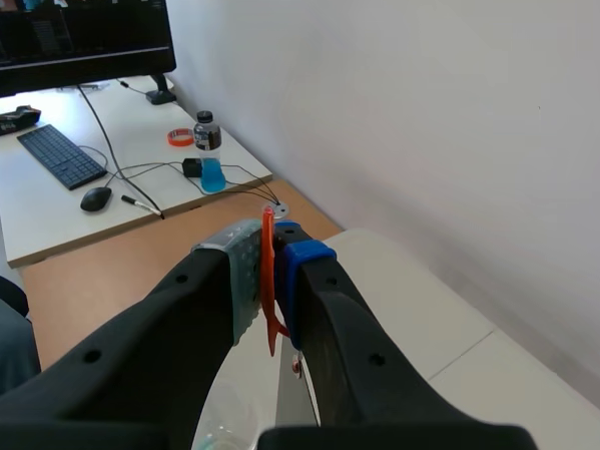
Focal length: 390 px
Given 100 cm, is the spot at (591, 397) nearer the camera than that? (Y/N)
Y.

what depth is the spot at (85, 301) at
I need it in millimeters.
Its depth is about 824 mm.

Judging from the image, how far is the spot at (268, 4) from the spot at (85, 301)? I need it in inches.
Roughly 31.6 in.

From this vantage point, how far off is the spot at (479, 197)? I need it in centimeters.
64.4 cm from the camera.

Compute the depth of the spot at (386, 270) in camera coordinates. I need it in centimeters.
I'd say 61.7 cm.

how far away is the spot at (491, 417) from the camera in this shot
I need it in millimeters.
Roughly 440 mm.

